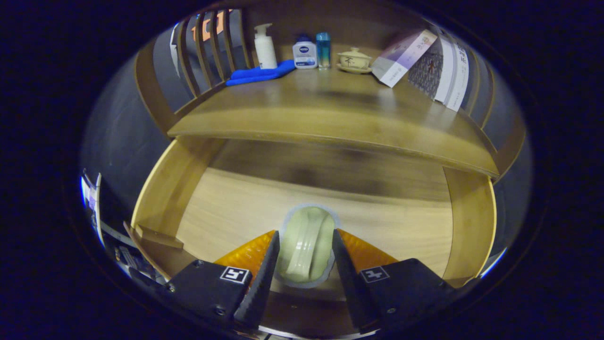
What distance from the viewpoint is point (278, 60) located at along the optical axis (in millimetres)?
322

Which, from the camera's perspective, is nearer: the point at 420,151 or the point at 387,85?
the point at 420,151

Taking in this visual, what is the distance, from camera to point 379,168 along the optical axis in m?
0.241

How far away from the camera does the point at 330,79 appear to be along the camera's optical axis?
9.15 inches

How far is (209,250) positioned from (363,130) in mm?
277

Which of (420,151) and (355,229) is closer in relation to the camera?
(420,151)

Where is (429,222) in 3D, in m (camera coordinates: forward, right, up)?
(0.171, 0.202, -0.096)

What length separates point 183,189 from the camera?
20.9 centimetres

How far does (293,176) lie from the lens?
24.5 centimetres

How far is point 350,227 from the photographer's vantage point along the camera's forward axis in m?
0.186

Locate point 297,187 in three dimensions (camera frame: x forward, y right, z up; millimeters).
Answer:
(232, -13, -27)

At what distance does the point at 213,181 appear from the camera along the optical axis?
0.248 metres

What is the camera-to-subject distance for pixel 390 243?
16.5 cm

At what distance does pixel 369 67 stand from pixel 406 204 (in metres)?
0.364

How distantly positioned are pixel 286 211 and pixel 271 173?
3.20 inches

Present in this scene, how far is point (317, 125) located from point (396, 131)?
0.080 m

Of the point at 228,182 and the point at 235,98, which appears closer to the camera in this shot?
the point at 235,98

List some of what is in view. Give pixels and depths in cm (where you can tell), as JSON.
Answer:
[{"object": "countertop", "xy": [330, 118], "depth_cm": 14.1}, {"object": "white-and-blue bottle", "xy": [304, 52]}, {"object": "clear blue bottle", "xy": [323, 49]}, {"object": "saucer", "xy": [356, 71], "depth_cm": 25.8}]
